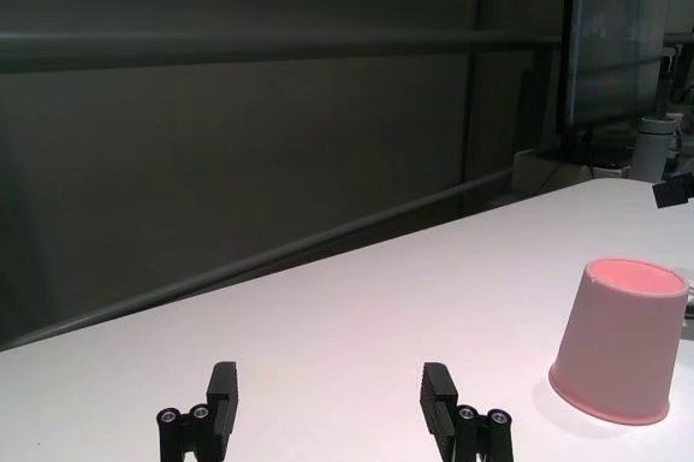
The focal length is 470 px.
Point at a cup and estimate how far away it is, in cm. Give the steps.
Pixel: (615, 362)
Opposite edges: (604, 419), (631, 260)
Size in pixels = sqrt((631 - 604)**2 + (419 - 260)**2) = 161 px
Real size ~ 9.7 cm
Depth = focal length * real size / size in pixels = 470 * 9.7 / 161 = 28.3 cm
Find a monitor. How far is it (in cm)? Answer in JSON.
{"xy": [615, 17], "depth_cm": 107.2}
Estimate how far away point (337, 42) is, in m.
0.764
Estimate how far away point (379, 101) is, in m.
1.188
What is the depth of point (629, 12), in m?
1.138
